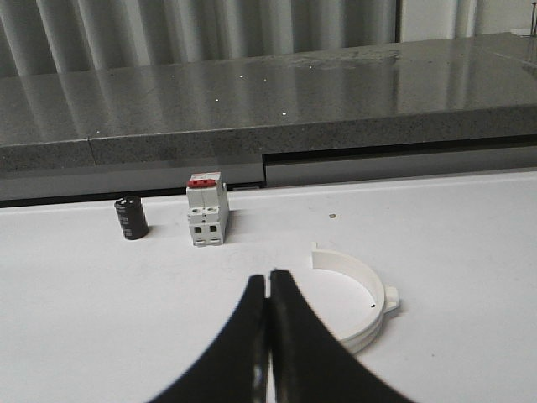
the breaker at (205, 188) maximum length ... 3 inches.
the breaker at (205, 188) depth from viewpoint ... 18 inches.
